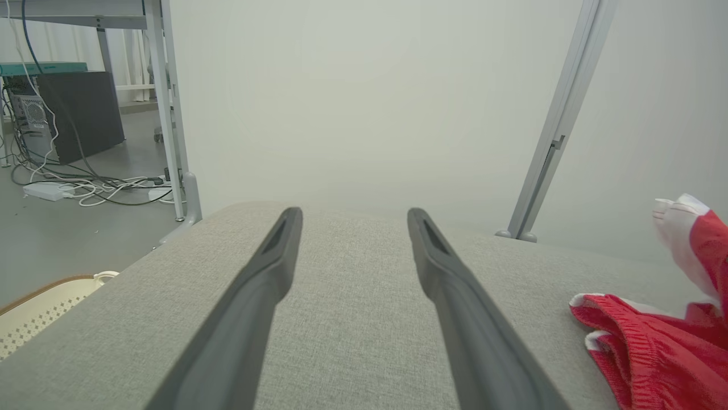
| estimated depth of the spot at (197, 300) (cm) | 27.5 |
| range the spot at (674, 93) to the spot at (186, 70) (cm) | 119.4 |
| point-to-point distance the spot at (85, 207)–the spot at (73, 347) (cm) | 135.7 |
